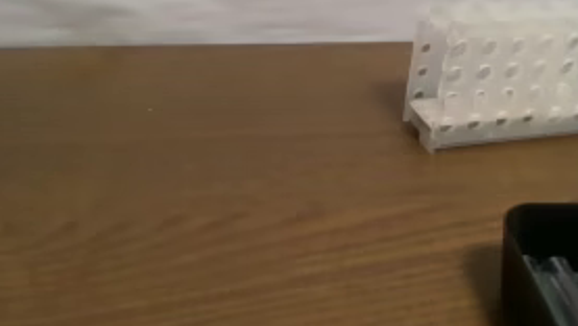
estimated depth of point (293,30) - 636 mm
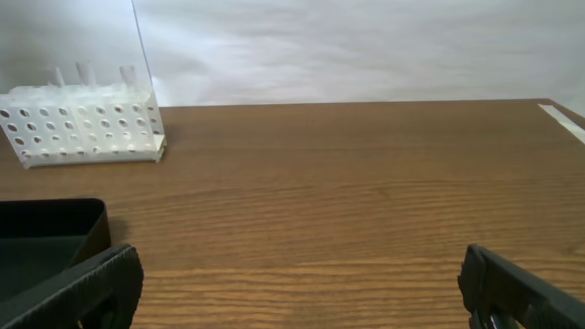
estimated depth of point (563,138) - 513 mm
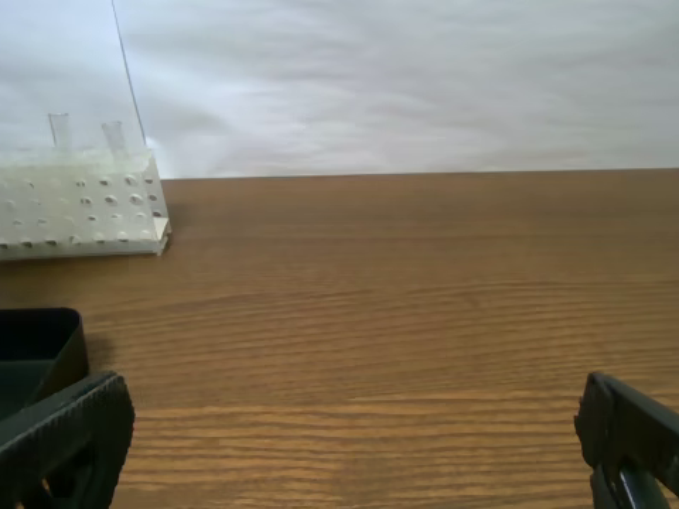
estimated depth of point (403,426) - 288 mm
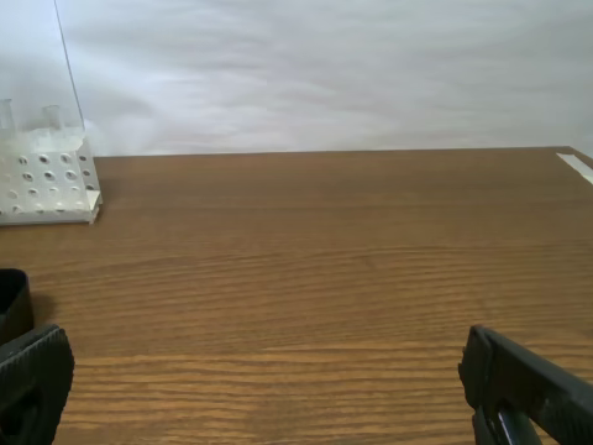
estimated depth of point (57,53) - 509 mm
